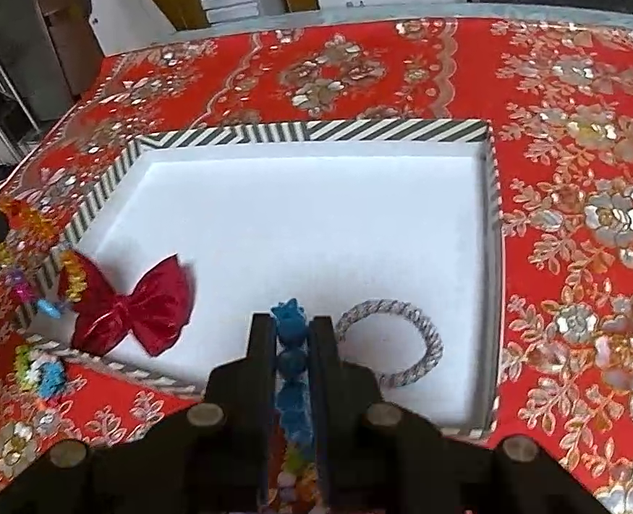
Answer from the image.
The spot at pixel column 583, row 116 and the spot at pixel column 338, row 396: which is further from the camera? Seen from the camera, of the spot at pixel column 583, row 116 and the spot at pixel column 338, row 396 the further one is the spot at pixel column 583, row 116.
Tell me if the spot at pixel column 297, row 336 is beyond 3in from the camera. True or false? true
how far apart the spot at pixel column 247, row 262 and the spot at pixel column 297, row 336 The 3D distance between the spot at pixel column 247, row 262 and the spot at pixel column 297, row 336 comes to 7.7in.
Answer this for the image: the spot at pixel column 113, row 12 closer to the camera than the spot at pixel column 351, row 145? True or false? false
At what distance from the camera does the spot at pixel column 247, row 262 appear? From where the picture was taken, the spot at pixel column 247, row 262 is about 12.4in away.
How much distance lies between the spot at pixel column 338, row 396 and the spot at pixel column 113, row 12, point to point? Taking depth into account, the spot at pixel column 338, row 396 and the spot at pixel column 113, row 12 are 50.0in apart.
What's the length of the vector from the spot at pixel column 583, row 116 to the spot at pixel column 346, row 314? The real-world distance between the spot at pixel column 583, row 116 and the spot at pixel column 346, row 314 is approximately 11.1in.
